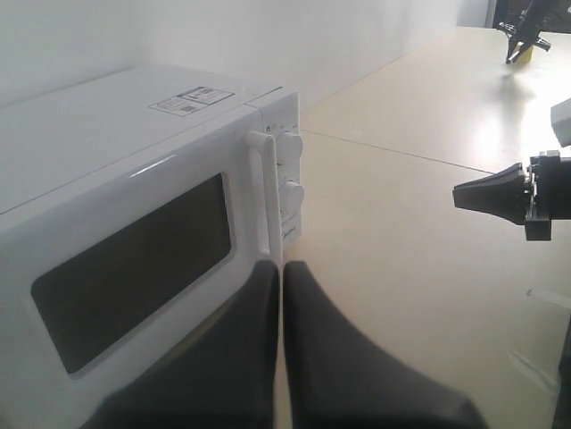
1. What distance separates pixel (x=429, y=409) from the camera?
Around 5.1 cm.
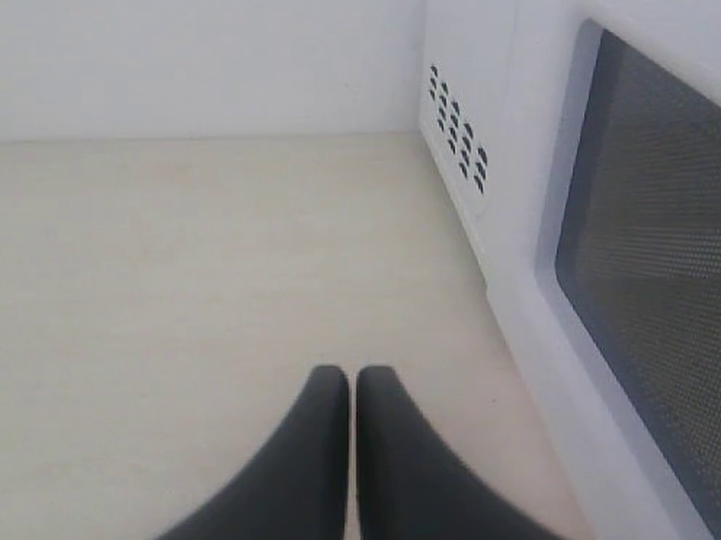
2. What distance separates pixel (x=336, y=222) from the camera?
Around 54.1 cm.
